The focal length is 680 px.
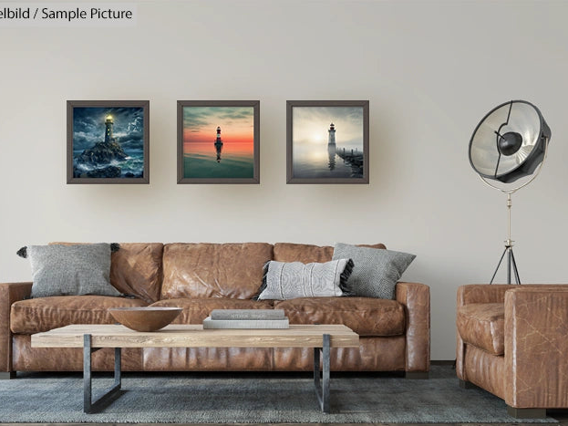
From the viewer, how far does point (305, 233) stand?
5.11 metres

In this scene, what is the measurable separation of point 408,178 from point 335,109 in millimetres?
764

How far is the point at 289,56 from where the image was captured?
518cm

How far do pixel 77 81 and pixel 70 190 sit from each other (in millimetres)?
822

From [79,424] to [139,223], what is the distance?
7.76 feet

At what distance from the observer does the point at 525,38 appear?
5227 mm

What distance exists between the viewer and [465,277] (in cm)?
512

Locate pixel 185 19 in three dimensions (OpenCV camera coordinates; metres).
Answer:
(-0.75, -1.47, 5.18)

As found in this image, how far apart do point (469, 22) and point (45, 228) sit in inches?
140

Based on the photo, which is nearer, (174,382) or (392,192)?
(174,382)

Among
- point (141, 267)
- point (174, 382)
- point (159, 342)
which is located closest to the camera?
point (159, 342)

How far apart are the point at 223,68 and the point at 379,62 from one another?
1.18 meters

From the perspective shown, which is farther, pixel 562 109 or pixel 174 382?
pixel 562 109

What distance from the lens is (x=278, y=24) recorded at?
519 cm

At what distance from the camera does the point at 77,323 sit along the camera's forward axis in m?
4.00

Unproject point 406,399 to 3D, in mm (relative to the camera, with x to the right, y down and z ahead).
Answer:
(620, 945, 3488)

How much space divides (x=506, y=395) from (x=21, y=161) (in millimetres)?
3756

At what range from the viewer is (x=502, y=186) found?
513 centimetres

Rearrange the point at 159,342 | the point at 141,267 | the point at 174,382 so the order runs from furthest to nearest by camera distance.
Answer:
the point at 141,267
the point at 174,382
the point at 159,342

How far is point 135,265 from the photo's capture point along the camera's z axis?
4.68 meters

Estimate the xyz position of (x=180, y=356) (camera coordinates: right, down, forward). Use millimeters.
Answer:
(-607, 843, 4016)

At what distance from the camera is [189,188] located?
5.12 m

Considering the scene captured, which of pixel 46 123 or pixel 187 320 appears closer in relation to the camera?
pixel 187 320
